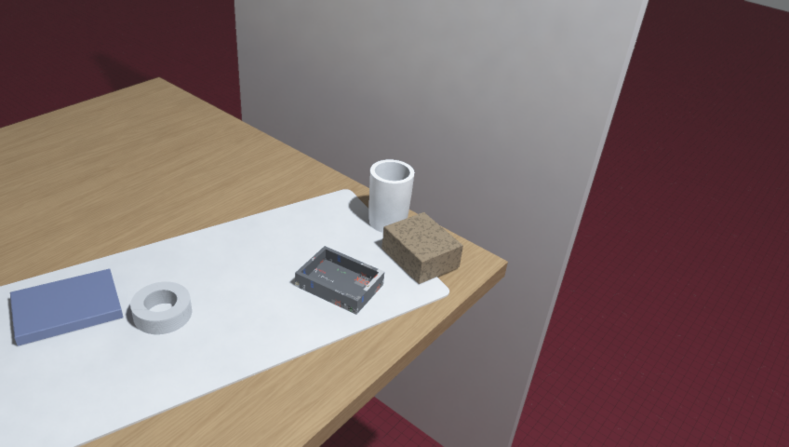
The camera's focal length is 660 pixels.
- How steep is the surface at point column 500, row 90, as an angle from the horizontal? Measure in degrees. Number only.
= 90
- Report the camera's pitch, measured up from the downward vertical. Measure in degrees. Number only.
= 54
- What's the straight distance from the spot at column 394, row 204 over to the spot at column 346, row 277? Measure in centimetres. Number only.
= 11.0
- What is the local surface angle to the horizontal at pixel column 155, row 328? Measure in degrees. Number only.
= 90
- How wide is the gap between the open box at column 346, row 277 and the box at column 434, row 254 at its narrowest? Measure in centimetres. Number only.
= 3.4
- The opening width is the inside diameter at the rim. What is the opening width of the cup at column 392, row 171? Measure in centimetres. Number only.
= 4.3
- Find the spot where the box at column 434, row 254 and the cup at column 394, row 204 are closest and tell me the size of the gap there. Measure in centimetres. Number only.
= 1.5
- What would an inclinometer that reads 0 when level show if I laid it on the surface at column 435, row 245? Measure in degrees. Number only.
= 0
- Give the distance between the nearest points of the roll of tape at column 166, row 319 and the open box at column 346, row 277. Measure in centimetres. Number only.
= 11.0
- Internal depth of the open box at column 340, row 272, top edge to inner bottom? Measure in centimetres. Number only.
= 1.5
